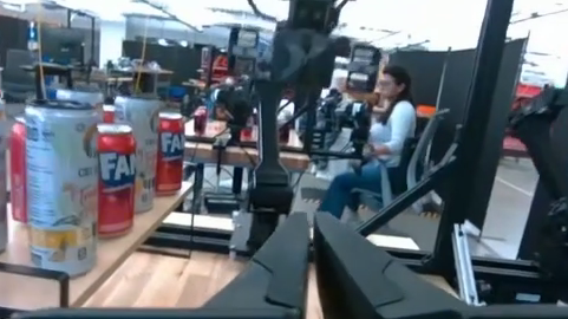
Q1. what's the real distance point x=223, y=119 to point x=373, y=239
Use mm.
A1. approximately 1445 mm

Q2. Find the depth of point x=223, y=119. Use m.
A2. approximately 2.157 m

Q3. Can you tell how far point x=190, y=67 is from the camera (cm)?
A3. approximately 475.5 cm

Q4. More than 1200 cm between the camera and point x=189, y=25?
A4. no

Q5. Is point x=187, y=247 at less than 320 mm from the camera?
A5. no

